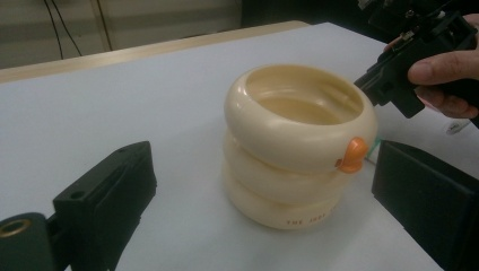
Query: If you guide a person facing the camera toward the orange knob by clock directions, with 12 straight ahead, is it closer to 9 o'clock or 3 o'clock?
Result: 9 o'clock
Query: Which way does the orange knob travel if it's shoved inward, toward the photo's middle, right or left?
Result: left
